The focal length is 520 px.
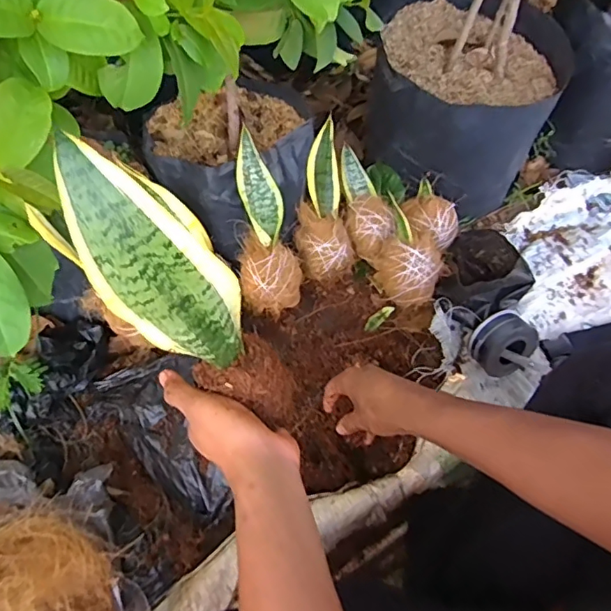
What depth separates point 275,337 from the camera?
0.742 meters

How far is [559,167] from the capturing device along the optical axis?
36.17 inches

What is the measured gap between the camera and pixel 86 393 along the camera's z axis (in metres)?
0.666

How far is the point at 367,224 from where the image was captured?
0.764 meters

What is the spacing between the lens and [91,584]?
1.577ft

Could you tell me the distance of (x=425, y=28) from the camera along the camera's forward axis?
746 millimetres

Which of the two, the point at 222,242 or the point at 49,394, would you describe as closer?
the point at 49,394

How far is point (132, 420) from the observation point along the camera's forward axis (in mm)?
635

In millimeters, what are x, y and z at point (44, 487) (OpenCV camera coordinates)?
(-293, 205, 582)

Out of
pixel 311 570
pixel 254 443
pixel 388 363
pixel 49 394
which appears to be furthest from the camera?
pixel 388 363

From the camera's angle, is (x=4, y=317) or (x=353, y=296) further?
(x=353, y=296)

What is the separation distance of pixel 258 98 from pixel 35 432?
548mm

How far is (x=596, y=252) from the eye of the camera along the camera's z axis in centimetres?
82.9

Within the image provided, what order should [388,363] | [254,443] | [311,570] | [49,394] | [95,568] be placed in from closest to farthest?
[311,570] < [254,443] < [95,568] < [49,394] < [388,363]

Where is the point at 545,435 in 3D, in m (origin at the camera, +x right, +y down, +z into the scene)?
(0.196, 0.106, 0.423)

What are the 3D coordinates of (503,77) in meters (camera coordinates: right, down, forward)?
(0.274, -0.315, 0.716)

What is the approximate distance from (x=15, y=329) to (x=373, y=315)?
496mm

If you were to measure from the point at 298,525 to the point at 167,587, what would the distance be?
0.953 feet

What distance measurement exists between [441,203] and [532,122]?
0.158 meters

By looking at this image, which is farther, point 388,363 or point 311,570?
point 388,363

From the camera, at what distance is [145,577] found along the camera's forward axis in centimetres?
55.8

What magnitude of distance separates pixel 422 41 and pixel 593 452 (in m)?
0.607

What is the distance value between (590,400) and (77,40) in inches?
19.71
